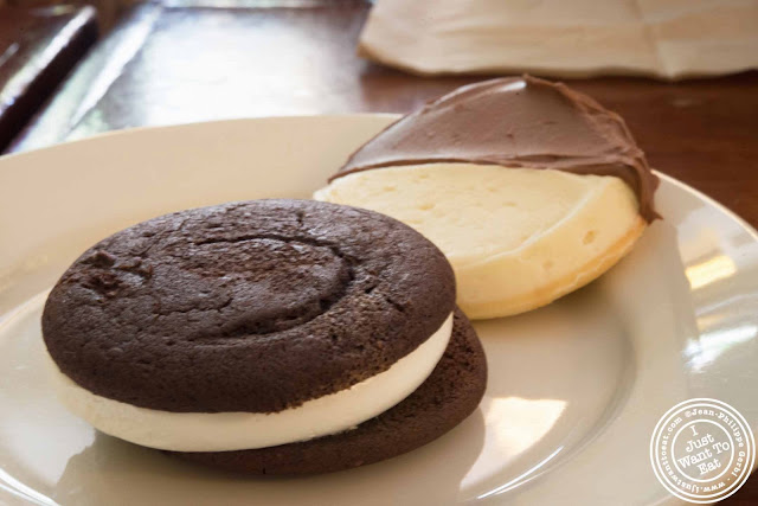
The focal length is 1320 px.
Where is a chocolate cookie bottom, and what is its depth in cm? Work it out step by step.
Pixel: (384, 428)
Endpoints: (171, 454), (486, 373)
Size in the image = √((486 - 171)² + (454 - 373)²) = 325 px
Real size ≈ 6.0 cm
Distance from the camera = focal length × real size / size in the image = 1320 × 6.0 / 325 = 24.4 cm
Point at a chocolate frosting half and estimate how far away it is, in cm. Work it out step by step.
Pixel: (515, 135)
Endpoints: (352, 154), (636, 145)
Size in the image = √((636 - 352)² + (154 - 145)²) = 284 px
Real size ≈ 7.0 cm
Distance from the camera = focal length × real size / size in the image = 1320 × 7.0 / 284 = 32.5 cm
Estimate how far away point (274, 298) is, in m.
0.241
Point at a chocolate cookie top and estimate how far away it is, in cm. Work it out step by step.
Pixel: (245, 307)
Endpoints: (43, 332), (451, 282)
Size in the image = √((451 - 43)² + (332 - 282)²) = 411 px
Real size ≈ 7.6 cm
Distance from the camera = focal length × real size / size in the image = 1320 × 7.6 / 411 = 24.4 cm
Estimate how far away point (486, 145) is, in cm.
32.3
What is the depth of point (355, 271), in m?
0.253
